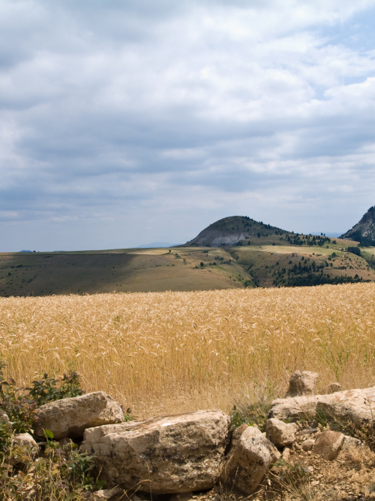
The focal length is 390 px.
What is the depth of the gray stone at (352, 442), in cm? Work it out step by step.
Edge pixels: (341, 445), (364, 445)
Physical size ≈ 28.6 cm
Size in pixels = 364 − 341 = 23 px
Distance from the camera = focal length × physical size / size in pixels = 390 × 28.6 / 23 = 485.0 cm
